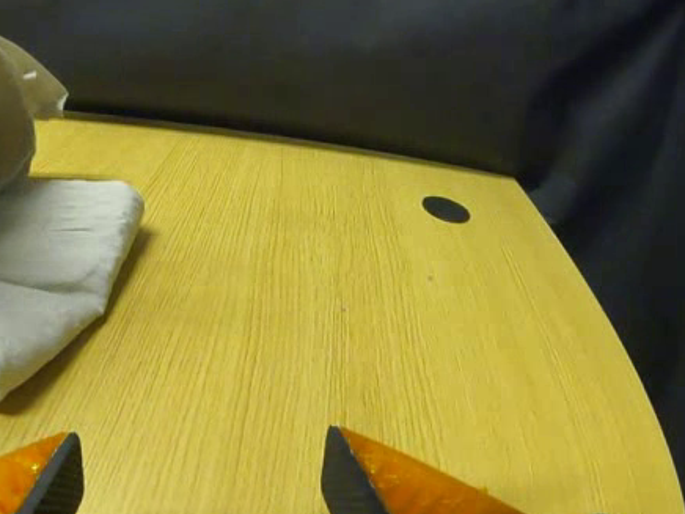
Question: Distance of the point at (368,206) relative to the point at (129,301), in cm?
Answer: 29.8 centimeters

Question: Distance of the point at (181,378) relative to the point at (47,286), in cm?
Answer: 11.4 centimeters

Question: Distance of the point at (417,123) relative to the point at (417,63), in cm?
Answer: 9.3 centimeters

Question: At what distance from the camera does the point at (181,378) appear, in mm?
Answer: 300 millimeters

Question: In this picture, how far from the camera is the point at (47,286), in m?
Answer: 0.292 meters

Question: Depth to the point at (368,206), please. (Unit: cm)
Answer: 55.6 centimeters

